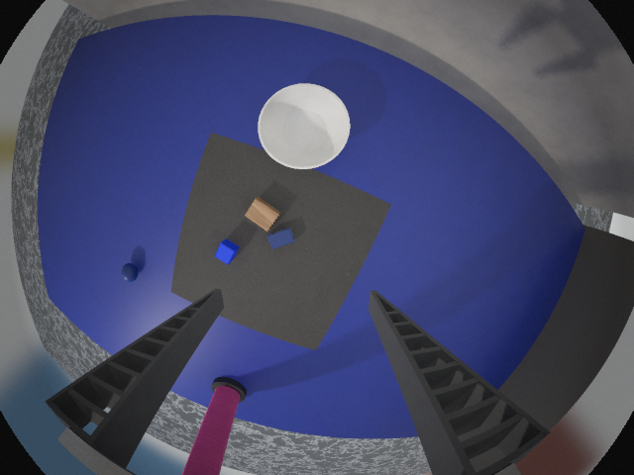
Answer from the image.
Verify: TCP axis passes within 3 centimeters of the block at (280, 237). no
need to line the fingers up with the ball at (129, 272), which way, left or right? left
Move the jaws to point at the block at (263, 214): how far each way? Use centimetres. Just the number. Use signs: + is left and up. [6.6, 1.9]
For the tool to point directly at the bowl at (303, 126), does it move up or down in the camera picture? up
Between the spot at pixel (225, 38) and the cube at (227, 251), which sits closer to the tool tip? cube at (227, 251)
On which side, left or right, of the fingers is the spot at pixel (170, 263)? left
